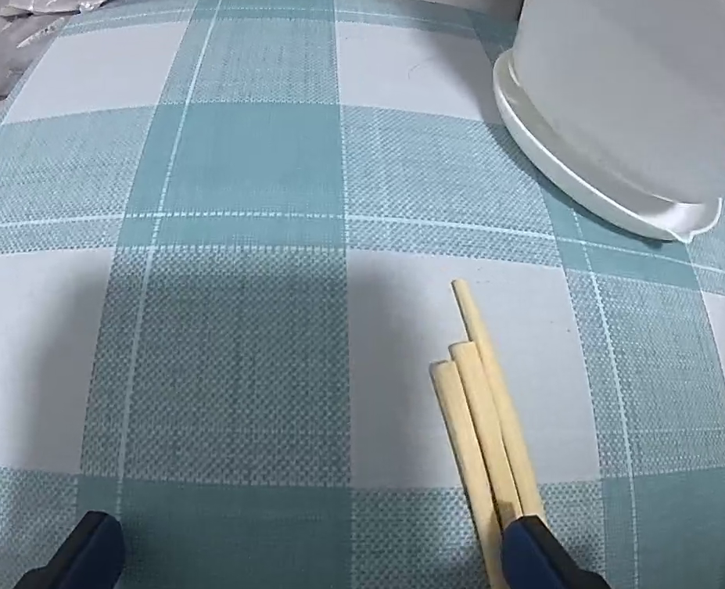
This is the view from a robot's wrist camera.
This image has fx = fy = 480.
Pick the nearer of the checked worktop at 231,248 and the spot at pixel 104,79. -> That's the checked worktop at 231,248.
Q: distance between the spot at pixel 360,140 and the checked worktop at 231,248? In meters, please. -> It comes to 0.064 meters.
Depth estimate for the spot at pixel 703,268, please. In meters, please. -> Its depth is about 0.170 meters.
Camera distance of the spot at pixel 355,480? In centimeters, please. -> The depth is 11.2 centimeters.
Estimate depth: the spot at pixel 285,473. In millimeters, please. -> Somewhere near 110 millimeters.
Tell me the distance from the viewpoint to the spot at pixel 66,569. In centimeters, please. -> It's roughly 6.7 centimeters from the lens.
